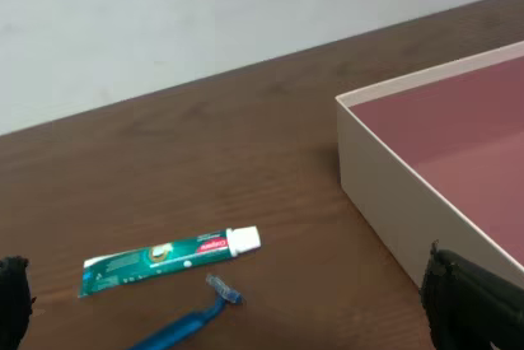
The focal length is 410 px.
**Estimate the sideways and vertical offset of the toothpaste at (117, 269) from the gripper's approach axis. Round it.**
It's 8cm to the left and 17cm down in the gripper's frame.

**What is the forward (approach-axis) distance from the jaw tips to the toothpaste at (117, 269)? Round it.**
I'd say 17cm.

